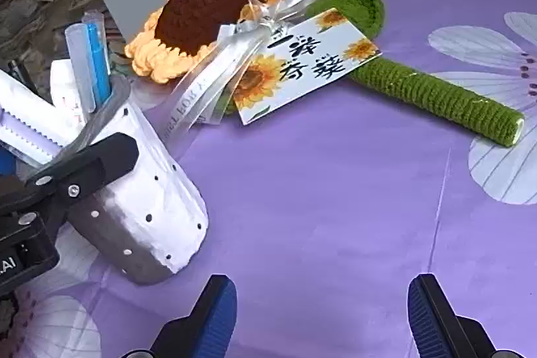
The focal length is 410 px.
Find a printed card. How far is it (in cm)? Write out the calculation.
Position in the image: (321, 48)
Opposite edges: (233, 92), (358, 30)
Apparent size = √((358 − 233)² + (92 − 30)²) = 140 px
Real size ≈ 10.5 cm
Distance from the camera = focal length × real size / apparent size = 410 × 10.5 / 140 = 30.8 cm
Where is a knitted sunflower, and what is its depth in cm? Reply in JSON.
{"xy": [176, 39], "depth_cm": 35.7}
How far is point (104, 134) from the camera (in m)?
0.156
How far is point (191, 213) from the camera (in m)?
0.211
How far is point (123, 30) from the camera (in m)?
0.783
